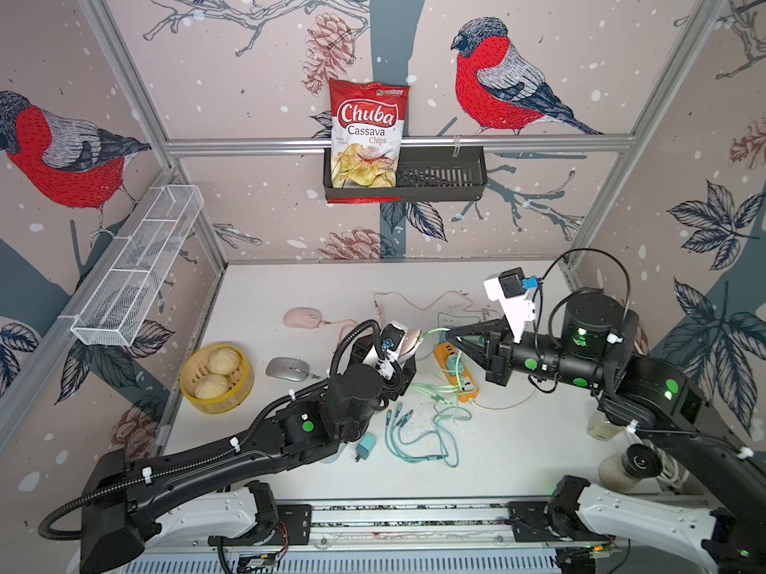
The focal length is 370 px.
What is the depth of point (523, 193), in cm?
109.6
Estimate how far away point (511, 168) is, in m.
1.043
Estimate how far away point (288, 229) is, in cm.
118.9
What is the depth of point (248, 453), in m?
0.470
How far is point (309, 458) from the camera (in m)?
0.500
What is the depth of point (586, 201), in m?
1.108
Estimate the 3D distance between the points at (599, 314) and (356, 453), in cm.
61.2
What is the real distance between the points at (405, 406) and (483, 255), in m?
0.623
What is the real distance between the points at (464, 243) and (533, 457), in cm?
66.8
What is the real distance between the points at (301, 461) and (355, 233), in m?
0.819
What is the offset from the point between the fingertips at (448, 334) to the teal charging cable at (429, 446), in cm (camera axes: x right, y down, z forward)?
1.3, 29.4, 29.3
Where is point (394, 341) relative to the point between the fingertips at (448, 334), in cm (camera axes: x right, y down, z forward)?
-8.1, 1.1, 0.1
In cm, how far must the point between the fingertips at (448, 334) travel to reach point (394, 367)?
9.5
